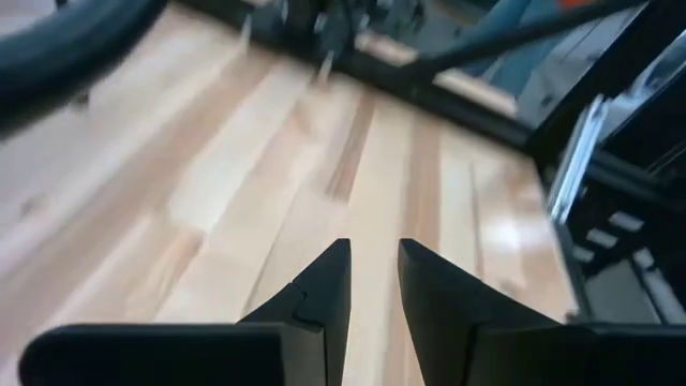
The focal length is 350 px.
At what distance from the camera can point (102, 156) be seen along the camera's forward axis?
25.6 cm

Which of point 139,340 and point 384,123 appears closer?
point 139,340

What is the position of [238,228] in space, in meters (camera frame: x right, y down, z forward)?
(-0.078, 0.024, 0.253)

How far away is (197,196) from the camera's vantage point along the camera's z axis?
26.0 cm

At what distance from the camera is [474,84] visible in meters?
0.585

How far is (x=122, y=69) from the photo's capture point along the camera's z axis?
33.0cm

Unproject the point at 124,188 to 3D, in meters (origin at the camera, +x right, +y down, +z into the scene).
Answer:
(-0.157, -0.006, 0.245)

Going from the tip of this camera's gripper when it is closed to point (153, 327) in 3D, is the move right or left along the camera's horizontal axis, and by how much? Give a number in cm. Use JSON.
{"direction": "left", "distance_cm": 3.0}

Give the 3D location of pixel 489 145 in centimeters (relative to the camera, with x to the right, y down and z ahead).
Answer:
(19.7, -7.0, 47.3)

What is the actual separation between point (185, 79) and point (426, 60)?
0.281 meters

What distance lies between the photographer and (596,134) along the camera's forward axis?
40.8 cm

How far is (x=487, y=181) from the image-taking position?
0.409 m

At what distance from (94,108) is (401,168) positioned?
28.3cm

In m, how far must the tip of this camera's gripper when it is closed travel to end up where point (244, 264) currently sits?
0.152

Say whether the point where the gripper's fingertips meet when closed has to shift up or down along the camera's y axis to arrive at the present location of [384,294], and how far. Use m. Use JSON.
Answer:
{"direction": "down", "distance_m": 0.053}

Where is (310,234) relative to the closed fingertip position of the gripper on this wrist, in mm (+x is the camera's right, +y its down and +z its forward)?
(-37, 11, 162)

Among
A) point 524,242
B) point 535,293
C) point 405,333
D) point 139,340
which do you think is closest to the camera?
point 139,340

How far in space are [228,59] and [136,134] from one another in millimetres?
167

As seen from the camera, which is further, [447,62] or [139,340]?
[447,62]

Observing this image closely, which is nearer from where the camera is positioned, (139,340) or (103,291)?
(139,340)

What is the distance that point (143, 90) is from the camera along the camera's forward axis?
12.55 inches

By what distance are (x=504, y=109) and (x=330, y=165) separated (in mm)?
325

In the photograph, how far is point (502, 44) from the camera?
395mm

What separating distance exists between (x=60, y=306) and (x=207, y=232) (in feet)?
0.289

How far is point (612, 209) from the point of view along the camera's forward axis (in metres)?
0.497

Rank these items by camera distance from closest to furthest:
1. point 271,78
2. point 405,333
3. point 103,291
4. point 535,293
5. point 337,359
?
point 337,359
point 103,291
point 405,333
point 535,293
point 271,78

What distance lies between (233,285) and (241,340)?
0.203 metres
